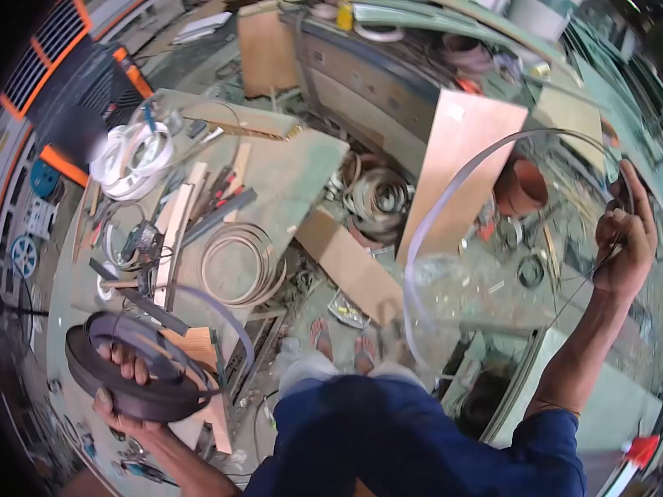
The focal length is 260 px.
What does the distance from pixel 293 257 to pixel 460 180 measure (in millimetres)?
1098

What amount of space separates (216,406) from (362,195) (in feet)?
3.701

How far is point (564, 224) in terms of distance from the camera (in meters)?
1.323

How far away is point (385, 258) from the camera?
1382mm

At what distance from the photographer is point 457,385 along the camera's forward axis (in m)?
0.975

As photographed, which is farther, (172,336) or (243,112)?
(243,112)

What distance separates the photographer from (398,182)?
1.324 metres

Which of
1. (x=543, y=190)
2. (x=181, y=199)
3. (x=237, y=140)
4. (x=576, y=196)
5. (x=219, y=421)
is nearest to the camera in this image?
(x=219, y=421)

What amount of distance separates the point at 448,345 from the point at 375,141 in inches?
47.20

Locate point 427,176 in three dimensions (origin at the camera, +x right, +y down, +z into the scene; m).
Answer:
(0.344, -0.264, 0.856)

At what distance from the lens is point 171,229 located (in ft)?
2.276

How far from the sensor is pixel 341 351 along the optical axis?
1.262 m

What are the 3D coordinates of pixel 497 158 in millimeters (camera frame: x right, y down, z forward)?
(589, -332, 742)

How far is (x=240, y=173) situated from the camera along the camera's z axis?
78.2 cm

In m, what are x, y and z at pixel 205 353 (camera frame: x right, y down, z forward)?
(-0.346, 0.277, 0.590)

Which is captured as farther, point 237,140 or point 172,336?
point 237,140

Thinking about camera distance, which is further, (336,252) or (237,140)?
(336,252)

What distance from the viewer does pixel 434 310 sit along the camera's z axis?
1320mm

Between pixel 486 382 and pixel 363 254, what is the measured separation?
0.880 m

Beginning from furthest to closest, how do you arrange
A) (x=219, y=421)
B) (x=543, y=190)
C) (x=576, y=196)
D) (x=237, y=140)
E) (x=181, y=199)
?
(x=576, y=196), (x=543, y=190), (x=237, y=140), (x=181, y=199), (x=219, y=421)

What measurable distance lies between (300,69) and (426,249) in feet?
4.044

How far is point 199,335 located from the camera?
0.606 m

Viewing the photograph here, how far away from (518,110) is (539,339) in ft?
2.573
